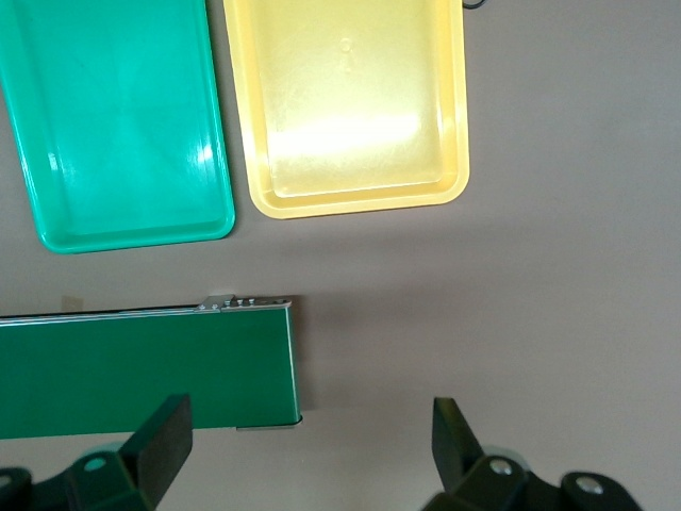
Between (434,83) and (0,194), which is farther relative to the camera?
(0,194)

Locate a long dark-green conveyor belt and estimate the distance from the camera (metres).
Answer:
[145, 367], 0.496 metres

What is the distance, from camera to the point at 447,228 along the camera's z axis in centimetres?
53.0

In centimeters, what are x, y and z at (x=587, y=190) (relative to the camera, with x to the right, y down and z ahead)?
(31.0, -8.5, 51.8)

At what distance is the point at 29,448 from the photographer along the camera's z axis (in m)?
0.599

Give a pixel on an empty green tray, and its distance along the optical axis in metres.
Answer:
(117, 117), 0.510 metres

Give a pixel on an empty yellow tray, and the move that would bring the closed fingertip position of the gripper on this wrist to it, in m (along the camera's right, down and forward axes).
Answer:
(346,101), offset (0.015, -0.250, 0.338)

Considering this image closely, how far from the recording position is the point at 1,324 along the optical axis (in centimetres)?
49.2

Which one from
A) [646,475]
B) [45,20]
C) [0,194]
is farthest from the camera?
[646,475]

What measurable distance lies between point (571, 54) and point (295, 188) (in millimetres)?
371

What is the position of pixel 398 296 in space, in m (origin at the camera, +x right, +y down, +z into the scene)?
(0.073, 0.052, 0.547)

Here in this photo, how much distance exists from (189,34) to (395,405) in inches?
21.54

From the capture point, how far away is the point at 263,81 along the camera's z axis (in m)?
0.499

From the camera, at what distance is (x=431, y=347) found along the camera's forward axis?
1.838 ft

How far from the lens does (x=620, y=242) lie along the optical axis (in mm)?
530

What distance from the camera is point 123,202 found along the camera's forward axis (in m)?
0.529

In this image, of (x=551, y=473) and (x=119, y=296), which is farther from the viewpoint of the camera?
(x=551, y=473)

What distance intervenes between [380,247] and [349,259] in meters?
0.043

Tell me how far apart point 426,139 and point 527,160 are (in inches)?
5.11

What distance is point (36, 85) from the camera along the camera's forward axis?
504mm
